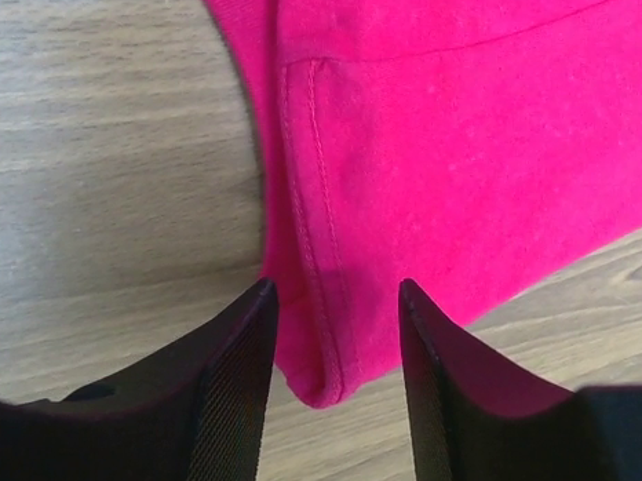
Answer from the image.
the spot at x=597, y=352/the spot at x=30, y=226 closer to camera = spot at x=30, y=226
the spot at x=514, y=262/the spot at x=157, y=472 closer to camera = spot at x=157, y=472
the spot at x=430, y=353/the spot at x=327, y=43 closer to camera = spot at x=430, y=353
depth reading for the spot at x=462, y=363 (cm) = 8.7
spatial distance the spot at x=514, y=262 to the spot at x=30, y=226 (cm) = 14.9
